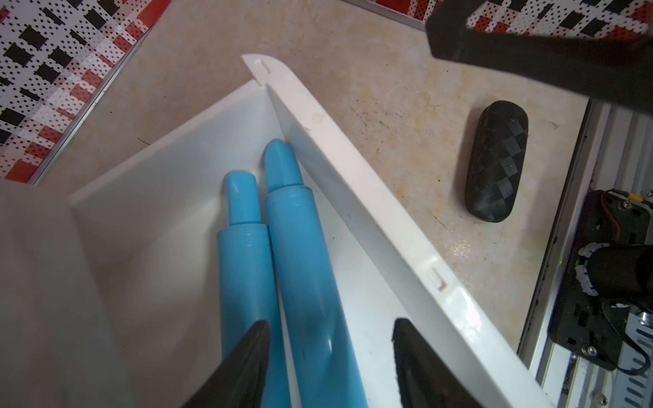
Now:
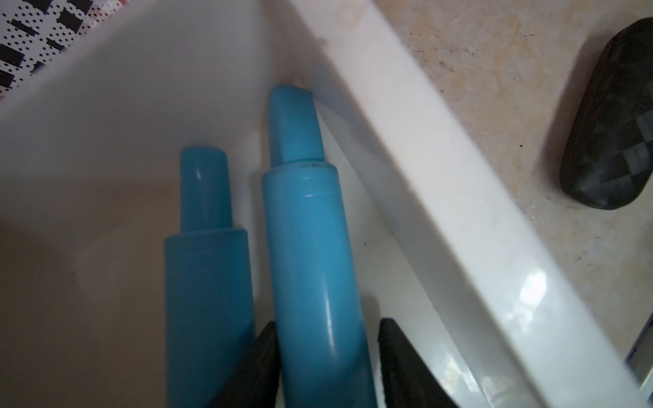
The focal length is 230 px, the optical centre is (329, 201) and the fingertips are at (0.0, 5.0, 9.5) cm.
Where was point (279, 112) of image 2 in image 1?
[276, 156]
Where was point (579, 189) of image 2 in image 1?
[476, 209]
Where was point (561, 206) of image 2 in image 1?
[469, 222]
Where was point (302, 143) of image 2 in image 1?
[289, 175]
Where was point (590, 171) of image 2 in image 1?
[480, 196]
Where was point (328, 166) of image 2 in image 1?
[306, 188]
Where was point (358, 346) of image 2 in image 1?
[336, 301]
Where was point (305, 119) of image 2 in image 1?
[290, 161]
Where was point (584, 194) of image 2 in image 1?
[479, 212]
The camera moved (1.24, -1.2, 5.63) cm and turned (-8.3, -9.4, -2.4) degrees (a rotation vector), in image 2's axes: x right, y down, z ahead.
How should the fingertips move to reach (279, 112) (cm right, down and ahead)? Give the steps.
In image 1: (276, 156)
Lens distortion: small
Corrected for the turn = (276, 156) rotated by (8.3, 9.4, 2.4) degrees = (316, 120)
Disparity in x = 316 - 279 = 37 px
Pixels from centre = 316 - 329 = -13 px
Depth = (focal length * move right - pixels from centre * move ahead) / disparity = (230 * 1.24 - (-13) * 5.63) / 37 = (285.2 - (-73.19)) / 37 = 358.39 / 37 = 9.7 cm
Right of the camera ~ -2.1 cm
Down from the camera ~ -3.5 cm
From the fingertips = (right, down, depth) - fingertips = (-2.1, -3.5, 9.7) - (0.0, 5.0, 9.5) = (-2.1, -8.5, 0.2) cm
Between the fingers? no
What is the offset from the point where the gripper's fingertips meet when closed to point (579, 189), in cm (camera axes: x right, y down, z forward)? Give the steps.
In image 1: (476, 209)
Lens distortion: small
Corrected for the turn = (476, 209) rotated by (8.3, 9.4, 2.4) degrees = (537, 182)
Disparity in x = 537 - 579 = -42 px
Pixels from centre = 537 - 329 = 208 px
Depth = (focal length * move right - pixels from centre * move ahead) / disparity = (230 * 1.24 - 208 * 5.63) / (-42) = (285.2 - 1171.04) / (-42) = -885.84 / (-42) = 21.1 cm
Right of the camera = (x - centre x) * depth / focal length = (579 - 329) * 21.1 / 230 = 22.9 cm
Down from the camera = (y - centre y) * depth / focal length = (189 - 201) * 21.1 / 230 = -1.1 cm
From the fingertips = (right, down, depth) - fingertips = (22.9, -1.1, 21.1) - (0.0, 5.0, 9.5) = (22.9, -6.1, 11.6) cm
Between the fingers? no
